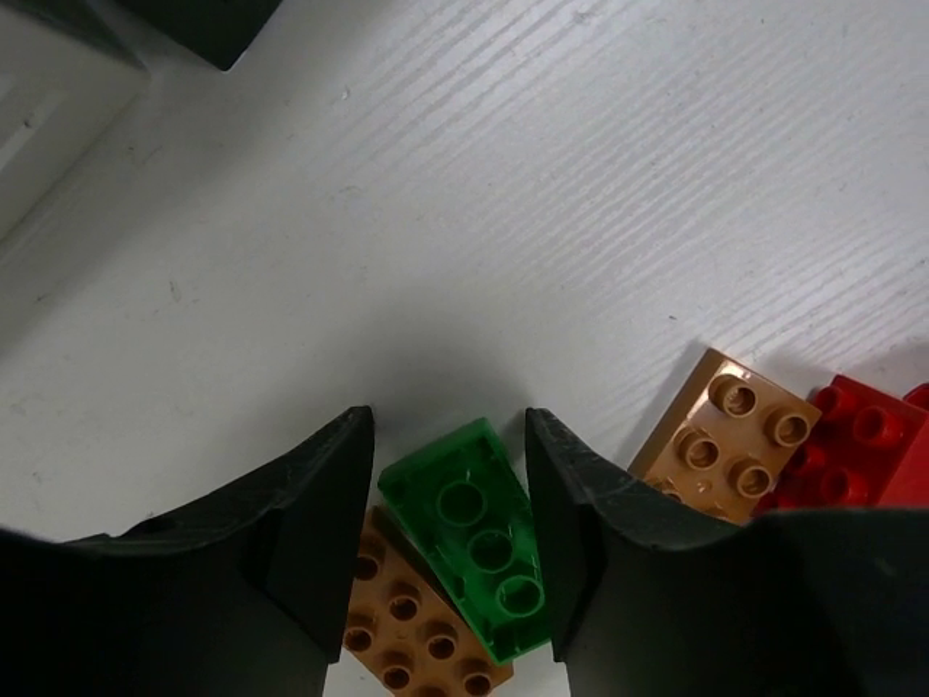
If the red plastic brick seen at x=865, y=450 were knocked directly away from the green studded plastic brick seen at x=456, y=497, would it slide toward the right or left edge of the picture?
A: left
B: right
Answer:
B
If the photo were rotated 180 degrees, would the red plastic brick seen at x=865, y=450 be to the left or right of the green studded plastic brick seen at x=456, y=497?
A: right
B: left
Answer:
B
